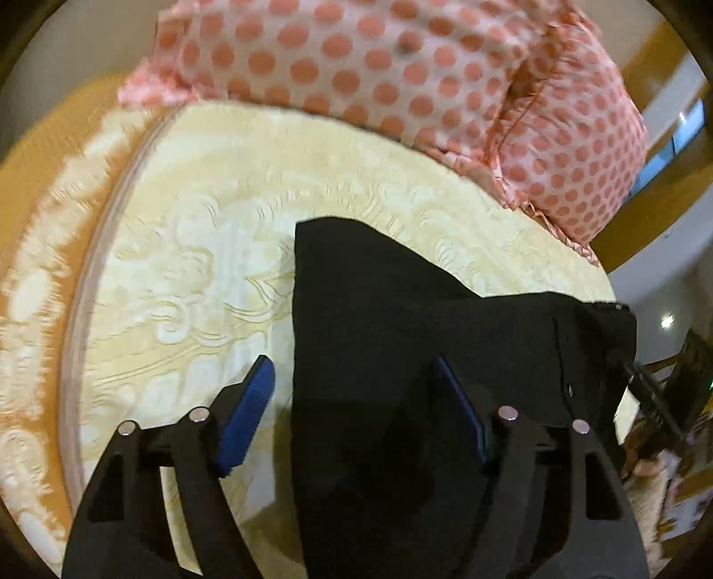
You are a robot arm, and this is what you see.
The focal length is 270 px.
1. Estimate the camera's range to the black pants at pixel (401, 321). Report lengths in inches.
6 in.
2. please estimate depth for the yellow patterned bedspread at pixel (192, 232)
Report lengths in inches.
5 in.
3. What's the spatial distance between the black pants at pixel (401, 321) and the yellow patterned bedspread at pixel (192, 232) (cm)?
13 cm.
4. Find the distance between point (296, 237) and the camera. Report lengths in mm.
150 mm.
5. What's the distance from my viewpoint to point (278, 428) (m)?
0.11 m.
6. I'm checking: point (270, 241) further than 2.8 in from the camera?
Yes.
